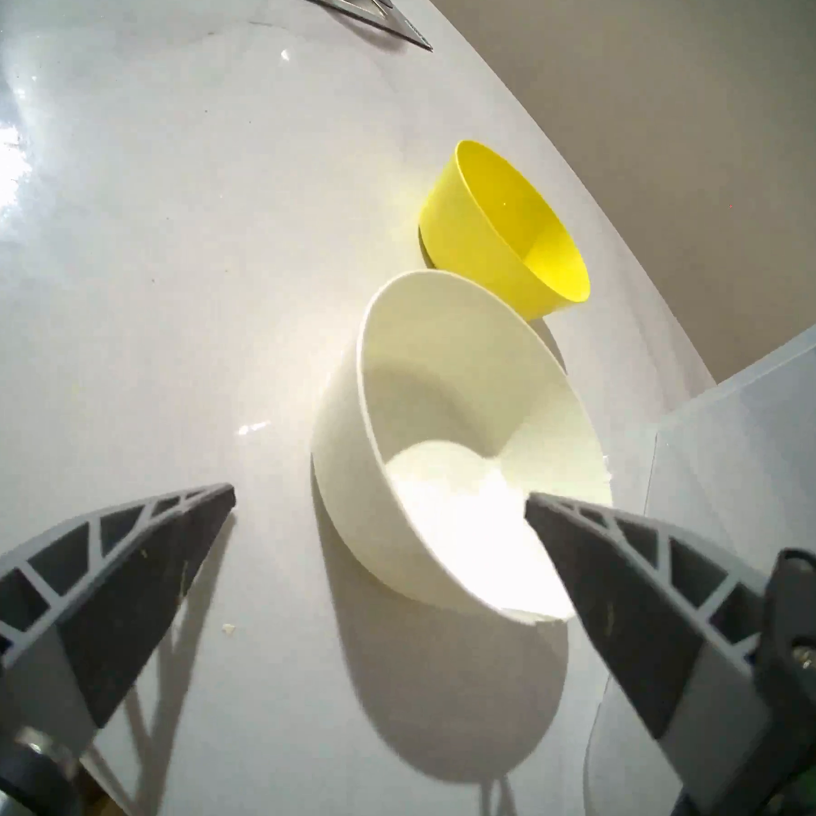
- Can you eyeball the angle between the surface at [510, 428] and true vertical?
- 18 degrees
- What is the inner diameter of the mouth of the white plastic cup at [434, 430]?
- 112 mm
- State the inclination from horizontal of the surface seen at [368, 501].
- 76 degrees
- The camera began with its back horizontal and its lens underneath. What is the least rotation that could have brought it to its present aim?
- 49 degrees
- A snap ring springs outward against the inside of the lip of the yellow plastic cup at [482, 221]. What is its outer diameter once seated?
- 112 mm
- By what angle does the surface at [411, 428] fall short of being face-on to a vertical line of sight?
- 5 degrees
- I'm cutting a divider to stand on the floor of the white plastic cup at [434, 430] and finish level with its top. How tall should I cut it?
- 44 mm
